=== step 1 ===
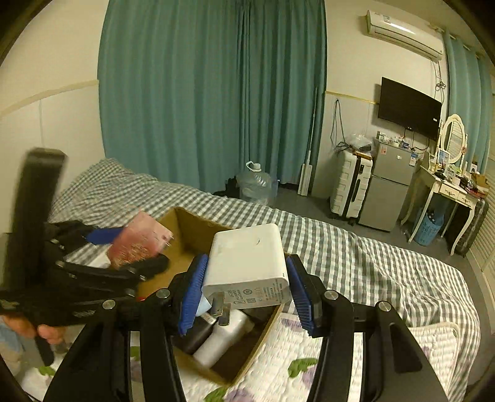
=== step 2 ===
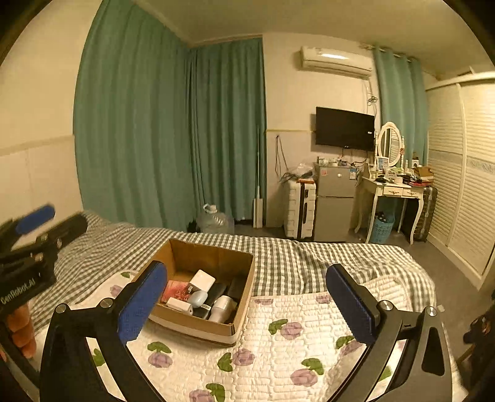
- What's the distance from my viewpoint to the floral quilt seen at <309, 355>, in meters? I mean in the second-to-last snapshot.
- about 0.213 m
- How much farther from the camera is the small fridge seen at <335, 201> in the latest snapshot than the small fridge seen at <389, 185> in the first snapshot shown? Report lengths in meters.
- 0.450 m
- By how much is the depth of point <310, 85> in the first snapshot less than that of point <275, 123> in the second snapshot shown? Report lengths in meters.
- 0.417 m
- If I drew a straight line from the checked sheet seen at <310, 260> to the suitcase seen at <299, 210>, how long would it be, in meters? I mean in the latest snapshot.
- about 1.362 m
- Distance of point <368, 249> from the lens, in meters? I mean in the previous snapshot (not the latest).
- about 0.376 m
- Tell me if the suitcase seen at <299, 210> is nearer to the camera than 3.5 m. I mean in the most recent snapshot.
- yes
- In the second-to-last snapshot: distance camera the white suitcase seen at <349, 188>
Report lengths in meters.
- about 1.492 m
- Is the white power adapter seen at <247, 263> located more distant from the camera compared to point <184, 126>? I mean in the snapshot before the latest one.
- no
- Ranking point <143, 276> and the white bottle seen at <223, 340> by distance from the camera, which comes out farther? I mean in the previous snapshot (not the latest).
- the white bottle seen at <223, 340>
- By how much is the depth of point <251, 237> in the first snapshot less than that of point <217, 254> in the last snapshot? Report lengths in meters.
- 0.312 m
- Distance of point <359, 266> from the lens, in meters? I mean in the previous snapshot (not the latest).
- about 0.338 m
